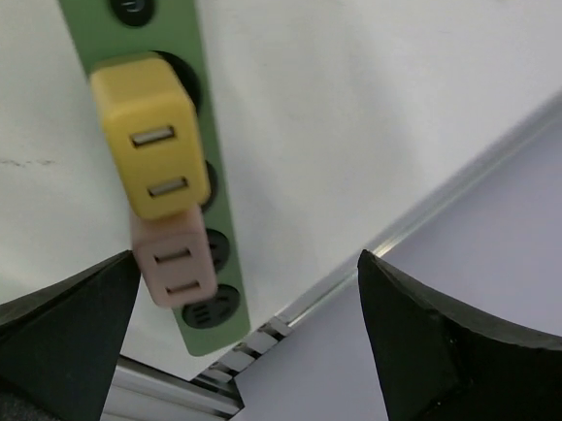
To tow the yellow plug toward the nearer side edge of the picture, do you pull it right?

no

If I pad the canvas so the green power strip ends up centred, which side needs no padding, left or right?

right

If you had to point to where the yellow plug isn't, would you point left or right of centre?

right

